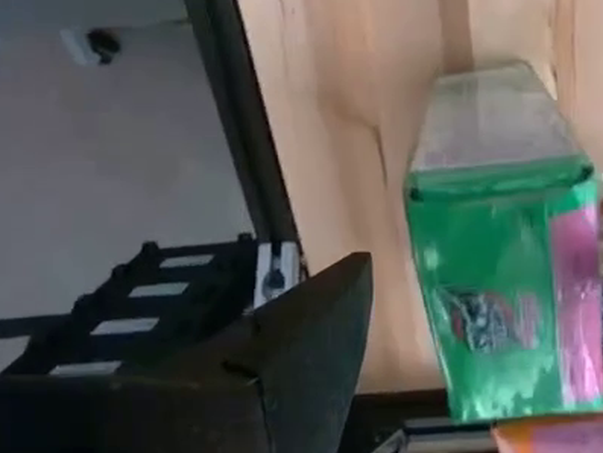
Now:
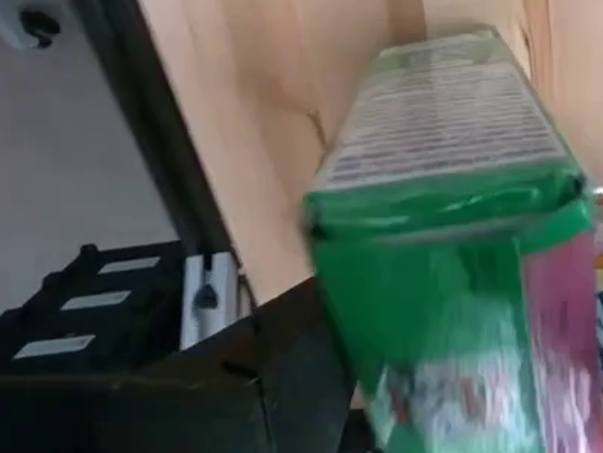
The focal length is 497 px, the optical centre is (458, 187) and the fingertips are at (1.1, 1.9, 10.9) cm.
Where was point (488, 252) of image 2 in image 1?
[527, 213]
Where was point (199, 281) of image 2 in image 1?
[269, 266]
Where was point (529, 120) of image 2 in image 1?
[557, 131]
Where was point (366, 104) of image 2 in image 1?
[437, 116]
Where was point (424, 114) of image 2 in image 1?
[480, 124]
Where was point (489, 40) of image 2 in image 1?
[525, 72]
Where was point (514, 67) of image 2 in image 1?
[545, 94]
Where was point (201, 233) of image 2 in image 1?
[271, 225]
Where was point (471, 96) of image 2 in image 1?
[513, 113]
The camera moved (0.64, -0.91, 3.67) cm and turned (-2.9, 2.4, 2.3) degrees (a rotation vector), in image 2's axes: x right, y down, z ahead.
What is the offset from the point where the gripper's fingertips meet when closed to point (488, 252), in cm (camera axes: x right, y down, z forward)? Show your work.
Match in image 1: (527, 213)
Lens distortion: small
With the camera's turn undone = (527, 213) rotated by (2.9, -2.4, -2.3) degrees = (506, 185)
Shift in y = 185 − 252 = -67 px
Pixels from centre = 185 − 187 = -2 px
Depth = (focal length × move down − pixels from centre × move ahead) / shift = (497 × (-0.91) − (-2) × 3.67) / (-67) = (-452.27 − (-7.34)) / (-67) = -444.93 / (-67) = 6.6 cm
Right of the camera = (x − centre x) × depth / focal length = (488 − 458) × 6.6 / 497 = 0.4 cm
Down from the camera = (y − centre y) × depth / focal length = (252 − 187) × 6.6 / 497 = 0.9 cm
From the fingertips = (right, down, depth) − fingertips = (0.4, 0.9, 6.6) − (1.1, 1.9, 10.9) = (-0.7, -1.0, -4.3) cm
Between the fingers? no
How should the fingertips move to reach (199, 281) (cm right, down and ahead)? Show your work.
Match in image 1: (269, 266)
Lens distortion: small
With the camera's turn undone = (269, 266) rotated by (2.9, -2.4, -2.3) degrees = (249, 249)
Shift in x = 249 − 199 = 50 px
Pixels from centre = 249 − 458 = -209 px
Depth = (focal length × move right − pixels from centre × move ahead) / shift = (497 × 0.64 − (-209) × 3.67) / 50 = (318.08 − (-767.03)) / 50 = 1085.11 / 50 = 21.7 cm
Right of the camera ≈ -11.5 cm
Down from the camera ≈ 4.2 cm
From the fingertips = (right, down, depth) − fingertips = (-11.5, 4.2, 21.7) − (1.1, 1.9, 10.9) = (-12.6, 2.3, 10.8) cm
Between the fingers? no
